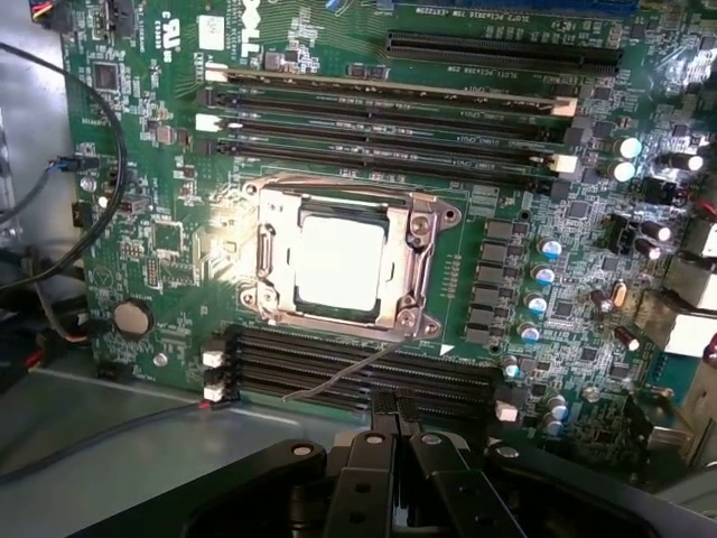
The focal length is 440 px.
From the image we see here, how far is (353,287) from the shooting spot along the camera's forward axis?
0.210 metres

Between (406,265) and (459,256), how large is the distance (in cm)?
2.6

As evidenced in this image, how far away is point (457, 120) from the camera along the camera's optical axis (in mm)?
185

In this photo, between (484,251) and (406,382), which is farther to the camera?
(406,382)

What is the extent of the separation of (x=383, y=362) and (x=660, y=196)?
14.0 centimetres

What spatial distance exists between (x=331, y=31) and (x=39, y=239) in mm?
208

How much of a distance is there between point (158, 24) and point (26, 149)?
0.115 metres

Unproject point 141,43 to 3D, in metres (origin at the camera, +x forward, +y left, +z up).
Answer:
(0.200, 0.099, 0.106)

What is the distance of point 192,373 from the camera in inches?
9.90

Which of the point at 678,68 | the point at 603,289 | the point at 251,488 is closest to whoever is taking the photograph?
the point at 251,488

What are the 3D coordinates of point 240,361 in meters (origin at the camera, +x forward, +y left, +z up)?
(0.238, 0.064, -0.047)

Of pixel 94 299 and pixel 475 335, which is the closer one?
pixel 475 335

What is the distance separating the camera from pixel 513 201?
19.4cm

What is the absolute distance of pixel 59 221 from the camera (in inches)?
9.92

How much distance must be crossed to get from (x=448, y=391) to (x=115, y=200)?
184 mm

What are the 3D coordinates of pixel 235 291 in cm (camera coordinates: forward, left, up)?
(23.0, 6.4, -0.9)

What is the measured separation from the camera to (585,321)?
205mm

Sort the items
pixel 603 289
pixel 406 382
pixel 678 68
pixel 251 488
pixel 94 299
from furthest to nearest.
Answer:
1. pixel 94 299
2. pixel 406 382
3. pixel 603 289
4. pixel 678 68
5. pixel 251 488

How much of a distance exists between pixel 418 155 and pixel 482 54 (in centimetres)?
4.6

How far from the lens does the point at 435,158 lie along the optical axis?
19.2cm

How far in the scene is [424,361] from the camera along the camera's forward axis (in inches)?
8.65

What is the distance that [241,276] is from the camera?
0.744 feet

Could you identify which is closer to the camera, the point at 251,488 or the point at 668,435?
the point at 251,488
